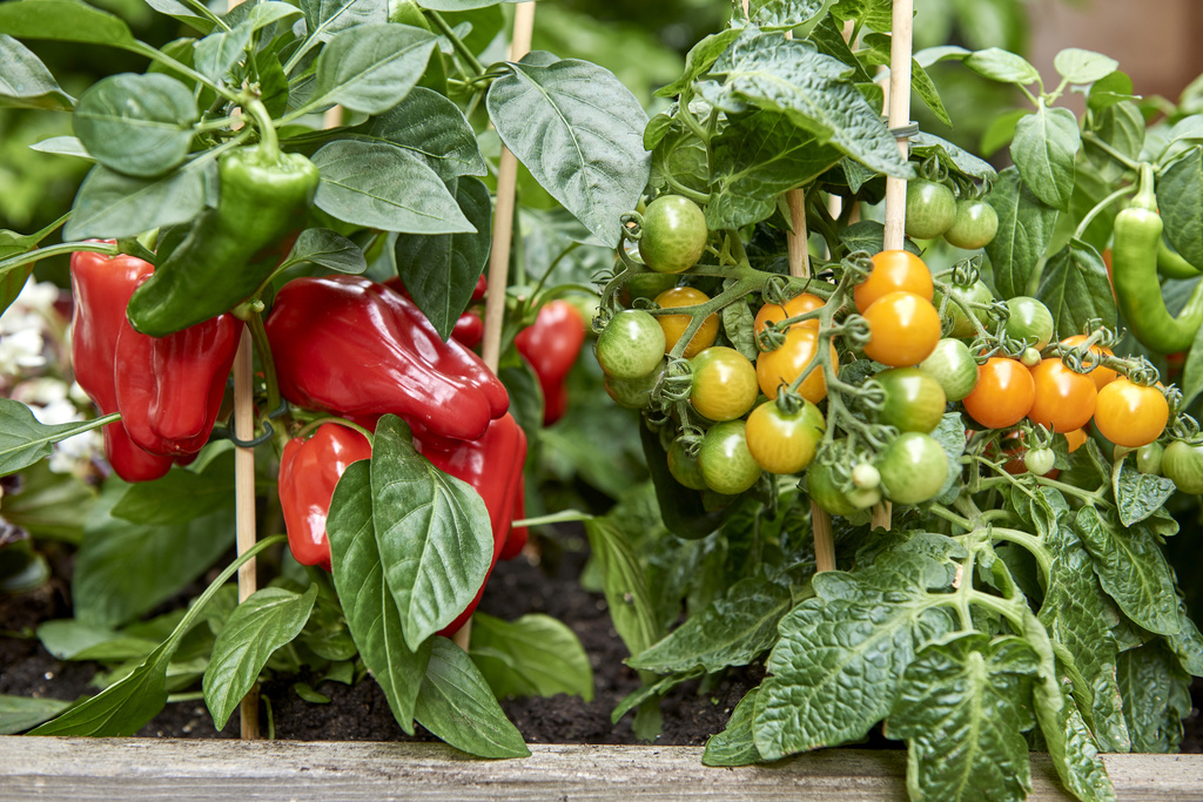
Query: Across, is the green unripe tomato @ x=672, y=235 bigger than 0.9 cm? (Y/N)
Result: Y
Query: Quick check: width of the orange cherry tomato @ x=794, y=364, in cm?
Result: 2.9
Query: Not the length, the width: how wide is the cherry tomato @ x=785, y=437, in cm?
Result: 2.7
